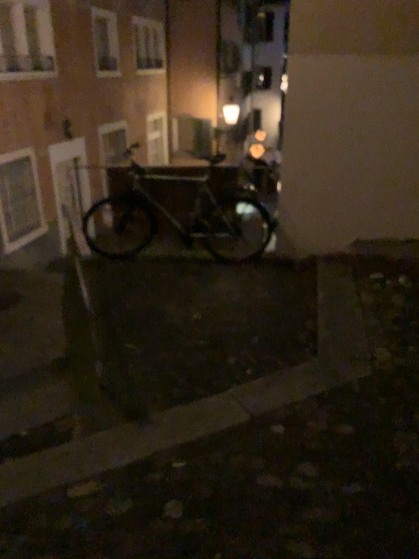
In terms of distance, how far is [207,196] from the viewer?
4602 millimetres

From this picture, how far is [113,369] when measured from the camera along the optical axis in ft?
9.84

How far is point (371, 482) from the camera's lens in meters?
1.92

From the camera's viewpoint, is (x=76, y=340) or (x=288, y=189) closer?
(x=76, y=340)

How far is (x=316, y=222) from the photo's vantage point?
4.38 meters

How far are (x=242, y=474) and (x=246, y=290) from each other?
2141 millimetres

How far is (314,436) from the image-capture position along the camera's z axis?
86.3 inches

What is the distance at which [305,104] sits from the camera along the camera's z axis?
13.1 ft

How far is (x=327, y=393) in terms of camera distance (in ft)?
8.24

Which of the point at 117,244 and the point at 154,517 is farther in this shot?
the point at 117,244

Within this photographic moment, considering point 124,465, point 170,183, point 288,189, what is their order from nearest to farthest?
point 124,465 < point 288,189 < point 170,183

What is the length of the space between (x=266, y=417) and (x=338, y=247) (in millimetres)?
2464

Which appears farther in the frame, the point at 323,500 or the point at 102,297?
the point at 102,297

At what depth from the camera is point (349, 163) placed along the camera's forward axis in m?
4.12

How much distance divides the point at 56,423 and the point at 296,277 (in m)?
2.50

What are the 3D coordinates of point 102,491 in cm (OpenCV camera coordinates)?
(-44, 89, 193)

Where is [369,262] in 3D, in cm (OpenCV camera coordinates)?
(144, -10, 423)

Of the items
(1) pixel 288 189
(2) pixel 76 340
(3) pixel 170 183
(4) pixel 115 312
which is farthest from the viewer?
(3) pixel 170 183

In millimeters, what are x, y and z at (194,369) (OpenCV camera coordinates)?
(-91, 603, 2963)

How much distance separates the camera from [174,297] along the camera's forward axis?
12.8 feet

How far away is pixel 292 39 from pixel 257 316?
7.42 feet

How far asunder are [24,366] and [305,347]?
2.71m

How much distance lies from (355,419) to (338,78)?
2822 mm
